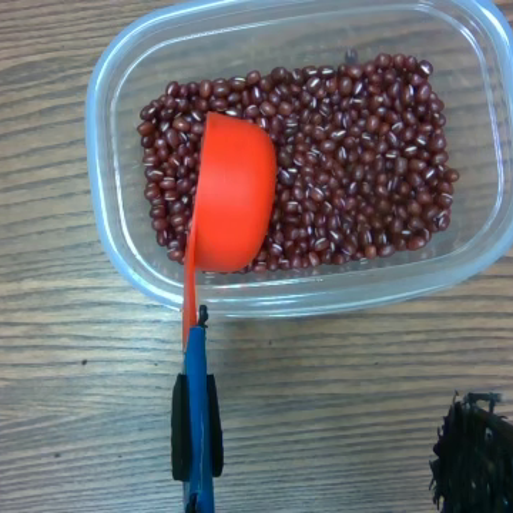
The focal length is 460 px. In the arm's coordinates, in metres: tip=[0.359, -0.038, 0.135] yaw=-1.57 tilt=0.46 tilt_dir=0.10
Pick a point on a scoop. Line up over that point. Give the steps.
Scoop: pixel (238, 170)
Spot straight below the gripper: (224, 388)
Gap right in the picture ≈ 0.002 m
Gap up in the picture ≈ 0.066 m
Picture right, in the arm's axes = (cos(yaw), sin(yaw)) = (cos(-1.57), sin(-1.57)) = (0.001, -1.000)
Picture up, in the arm's axes = (-sin(yaw), cos(yaw)) = (1.000, 0.001)
Move = gap right × picture right + gap up × picture up = 0.002 × (0.001, -1.000) + 0.066 × (1.000, 0.001) = (0.066, -0.002) m
Goal = tip + move = (0.359, -0.038) + (0.066, -0.002) = (0.425, -0.040) m
Length of the move = √(0.066² + (-0.002)²) = 0.066 m
Already lined up (within 0.02 m)? 0.066 ≥ 0.02, so no
